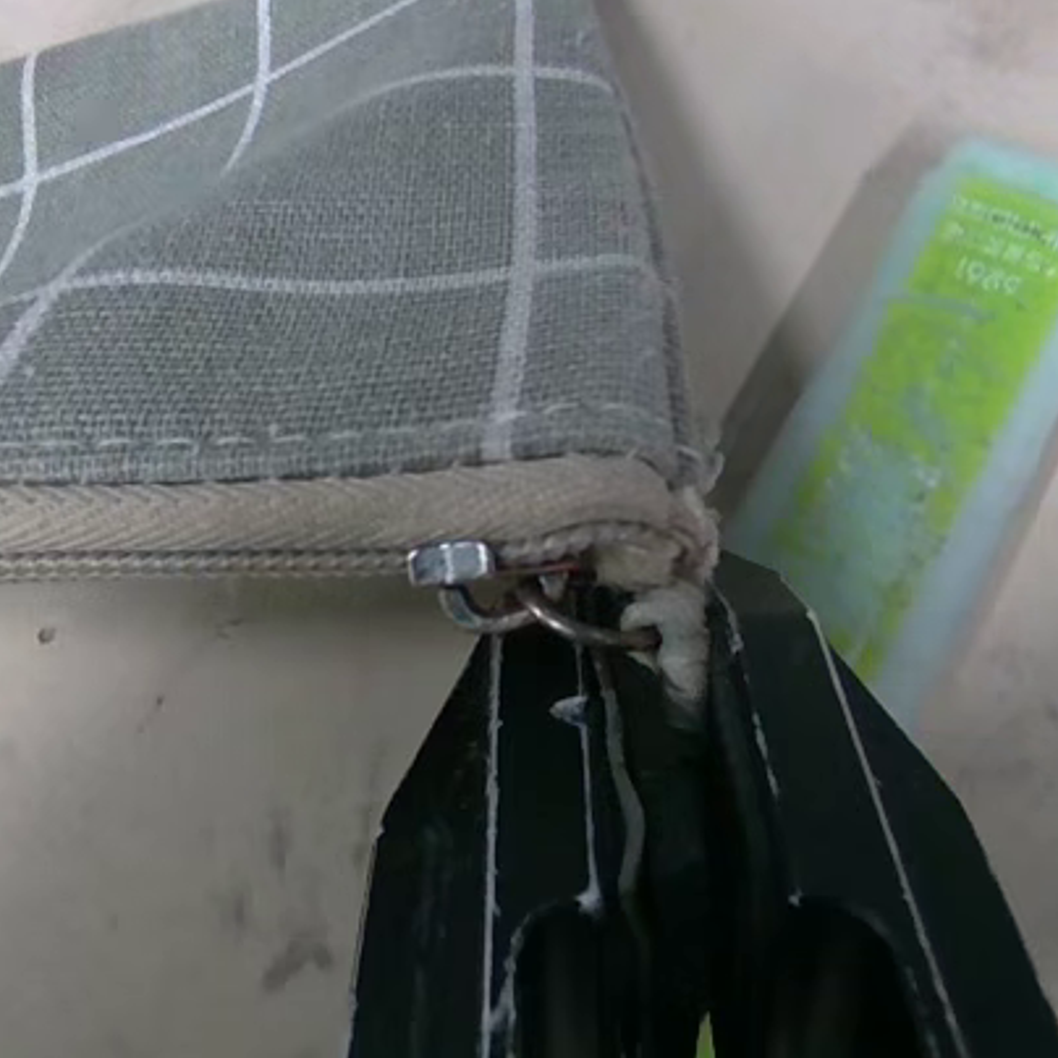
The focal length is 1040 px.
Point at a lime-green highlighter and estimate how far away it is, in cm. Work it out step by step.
Pixel: (894, 483)
Edge pixels: (830, 358), (1038, 468)
Size in the image = √((1038 − 830)² + (468 − 358)²) = 235 px
Actual size ≈ 2.5 cm
Distance = focal length × actual size / size in the image = 1040 × 2.5 / 235 = 11.1 cm
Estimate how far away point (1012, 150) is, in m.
0.13
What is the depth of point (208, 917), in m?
0.11
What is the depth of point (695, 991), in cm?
6.4
